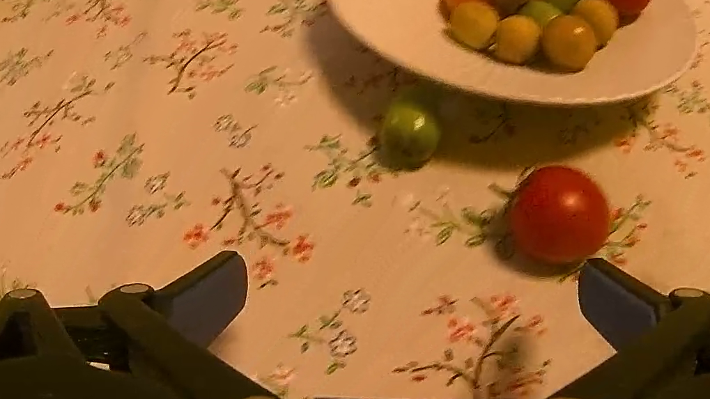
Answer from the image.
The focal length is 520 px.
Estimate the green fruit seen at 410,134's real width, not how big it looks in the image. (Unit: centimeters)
2.6 centimeters

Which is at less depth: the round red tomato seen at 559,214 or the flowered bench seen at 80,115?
the round red tomato

